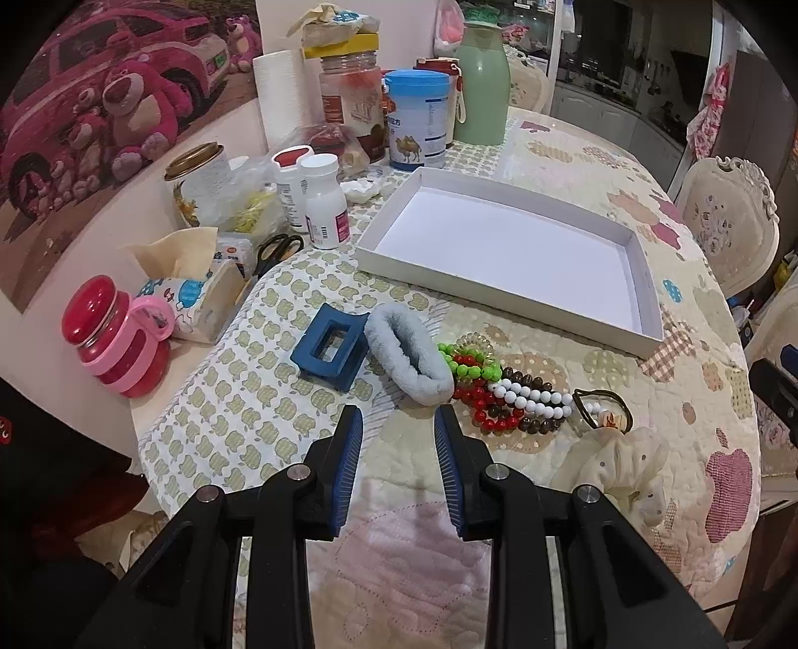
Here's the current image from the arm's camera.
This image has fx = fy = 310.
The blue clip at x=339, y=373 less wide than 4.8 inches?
Yes.
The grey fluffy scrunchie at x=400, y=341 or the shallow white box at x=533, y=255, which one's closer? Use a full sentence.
Comparing the shallow white box at x=533, y=255 and the grey fluffy scrunchie at x=400, y=341, the smaller distance from the camera belongs to the grey fluffy scrunchie.
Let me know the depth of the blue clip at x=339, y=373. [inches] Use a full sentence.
The blue clip at x=339, y=373 appears at a camera distance of 9.1 inches.
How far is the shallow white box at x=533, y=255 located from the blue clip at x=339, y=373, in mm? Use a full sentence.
The segment joining the shallow white box at x=533, y=255 and the blue clip at x=339, y=373 has a length of 260 millimeters.
